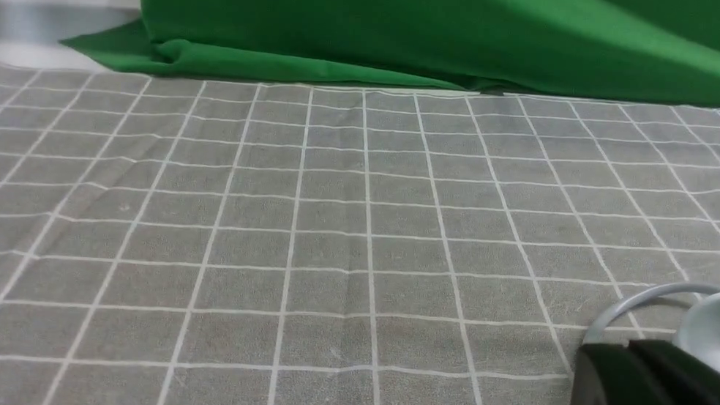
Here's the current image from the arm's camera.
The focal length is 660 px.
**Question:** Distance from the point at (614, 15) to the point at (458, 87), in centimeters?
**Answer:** It's about 14.8 cm.

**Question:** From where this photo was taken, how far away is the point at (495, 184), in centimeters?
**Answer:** It's roughly 46.8 cm from the lens.

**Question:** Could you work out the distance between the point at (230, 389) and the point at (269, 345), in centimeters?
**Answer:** Straight line: 3.2 cm.

